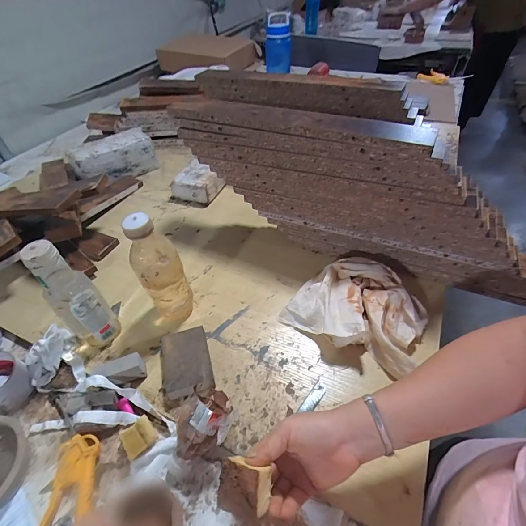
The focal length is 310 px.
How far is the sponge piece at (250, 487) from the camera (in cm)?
32.2
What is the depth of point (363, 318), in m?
0.501
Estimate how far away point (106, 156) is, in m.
0.858
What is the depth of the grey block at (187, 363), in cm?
49.2
